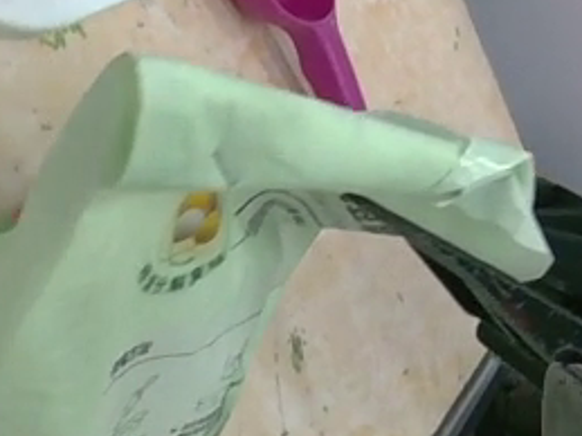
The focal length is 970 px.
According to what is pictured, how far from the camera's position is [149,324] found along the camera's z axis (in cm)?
21.3

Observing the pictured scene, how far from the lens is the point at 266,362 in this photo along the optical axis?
20.04 inches

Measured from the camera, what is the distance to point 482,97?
2.680ft

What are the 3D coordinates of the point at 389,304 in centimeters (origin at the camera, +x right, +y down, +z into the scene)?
(6.2, 5.6, 62.1)

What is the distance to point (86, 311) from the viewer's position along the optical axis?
0.20 m

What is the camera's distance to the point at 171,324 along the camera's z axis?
0.720 ft

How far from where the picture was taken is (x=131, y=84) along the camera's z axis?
15.7 cm

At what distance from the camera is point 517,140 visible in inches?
33.78

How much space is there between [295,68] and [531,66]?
38.5 cm

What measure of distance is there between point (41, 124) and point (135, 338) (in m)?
0.24

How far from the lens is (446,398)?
0.65m

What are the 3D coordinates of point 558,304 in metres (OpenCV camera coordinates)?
(0.077, 0.025, 0.284)

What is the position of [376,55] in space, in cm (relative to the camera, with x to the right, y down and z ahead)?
(5.9, -11.4, 69.1)

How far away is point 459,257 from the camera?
0.920 feet
